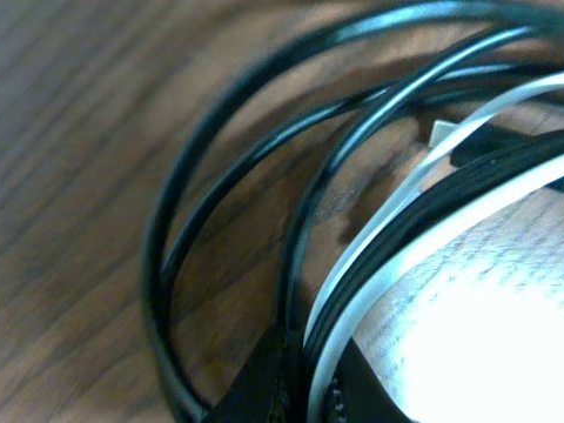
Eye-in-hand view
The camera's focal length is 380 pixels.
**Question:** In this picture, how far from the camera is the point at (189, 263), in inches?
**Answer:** It's 4.3 inches away.

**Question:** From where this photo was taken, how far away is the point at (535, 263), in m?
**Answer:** Approximately 0.099 meters.

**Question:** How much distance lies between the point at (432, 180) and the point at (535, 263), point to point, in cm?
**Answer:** About 3.9 centimeters, straight-line.

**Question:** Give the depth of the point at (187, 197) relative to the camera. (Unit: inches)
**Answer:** Around 4.2 inches.

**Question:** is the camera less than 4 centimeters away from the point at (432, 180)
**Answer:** nope

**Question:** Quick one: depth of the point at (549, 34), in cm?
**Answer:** 9.6 centimeters, roughly.

